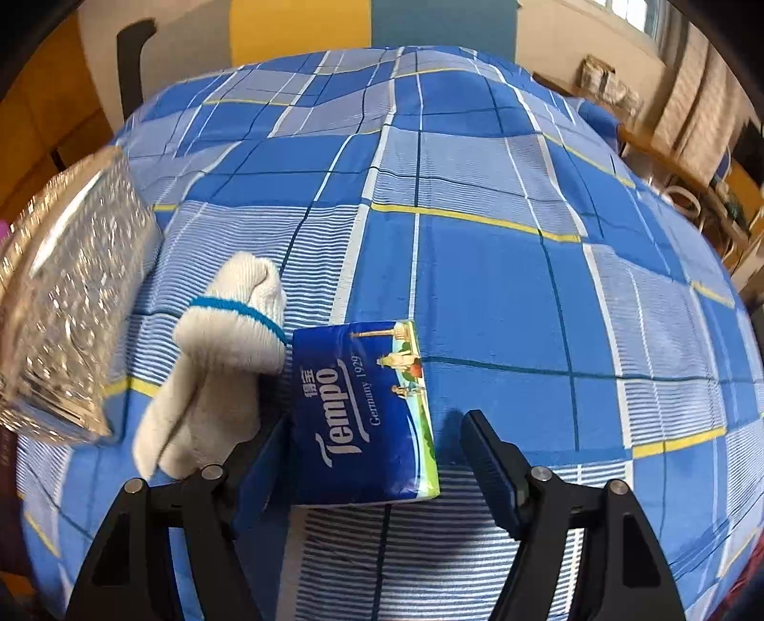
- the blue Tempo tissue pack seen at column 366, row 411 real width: 5.0cm.
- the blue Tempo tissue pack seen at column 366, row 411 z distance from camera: 10.1cm.
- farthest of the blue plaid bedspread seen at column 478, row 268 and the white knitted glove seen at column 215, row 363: The blue plaid bedspread.
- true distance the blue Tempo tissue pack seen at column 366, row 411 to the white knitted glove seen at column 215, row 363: 6.0cm.
